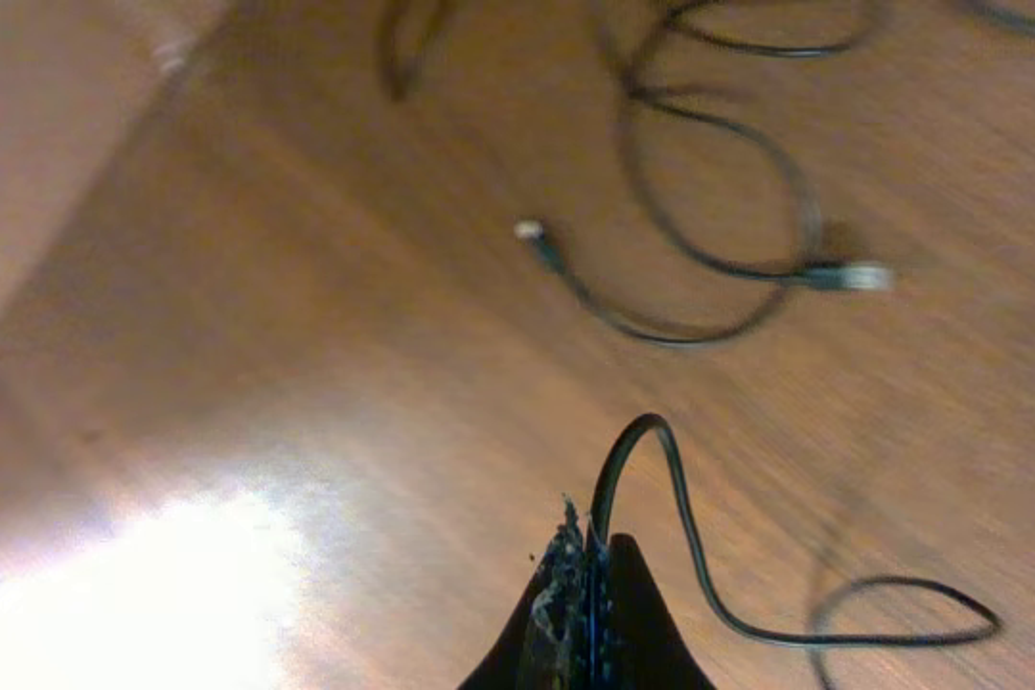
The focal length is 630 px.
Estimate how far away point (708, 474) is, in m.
0.287
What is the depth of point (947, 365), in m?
0.275
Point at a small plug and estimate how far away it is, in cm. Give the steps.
Location: (832, 276)
Opposite edges: (804, 276), (892, 276)
Span in the image = 892 - 804 = 88 px
True span ≈ 3.9 cm
Depth = focal length * true span / span in the image = 630 * 3.9 / 88 = 27.9 cm
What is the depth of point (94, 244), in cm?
34.5
